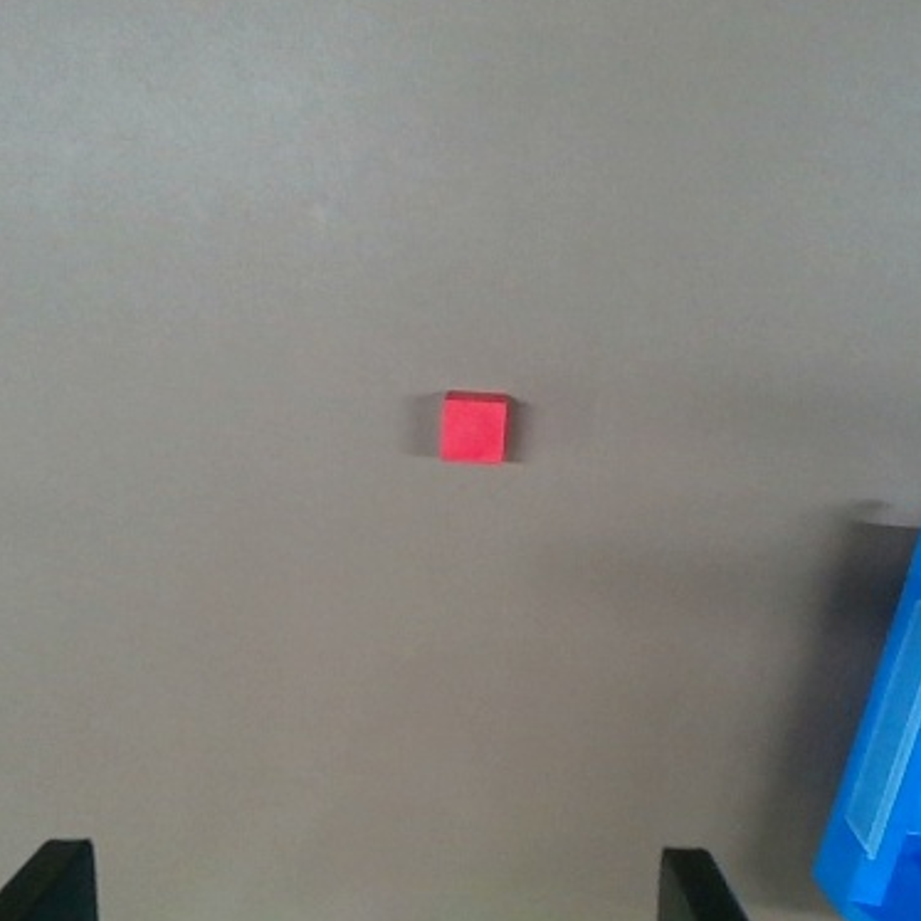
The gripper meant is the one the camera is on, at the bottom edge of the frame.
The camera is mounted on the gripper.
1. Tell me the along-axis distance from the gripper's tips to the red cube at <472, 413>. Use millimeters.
approx. 382 millimeters
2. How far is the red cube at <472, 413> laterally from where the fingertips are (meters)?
right 0.028 meters
